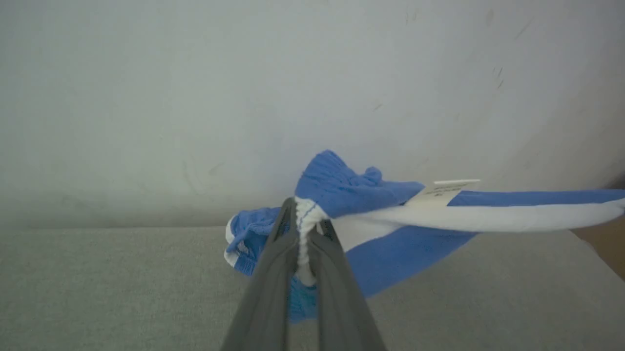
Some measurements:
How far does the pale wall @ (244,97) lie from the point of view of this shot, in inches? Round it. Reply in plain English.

Along the camera's viewing axis, the pale wall @ (244,97) is 10 inches out.

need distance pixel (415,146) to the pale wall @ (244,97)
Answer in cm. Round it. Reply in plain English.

Measured point to point, pixel (415,146) and the pale wall @ (244,97) are 24 centimeters apart.

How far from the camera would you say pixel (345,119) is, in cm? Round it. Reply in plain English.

The distance from the camera to pixel (345,119) is 29 centimeters.

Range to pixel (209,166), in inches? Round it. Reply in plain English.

Seen from the camera, pixel (209,166) lies at a depth of 12 inches.

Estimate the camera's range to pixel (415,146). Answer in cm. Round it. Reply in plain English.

Pixel (415,146) is at a depth of 34 centimeters.

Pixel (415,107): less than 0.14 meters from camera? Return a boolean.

False

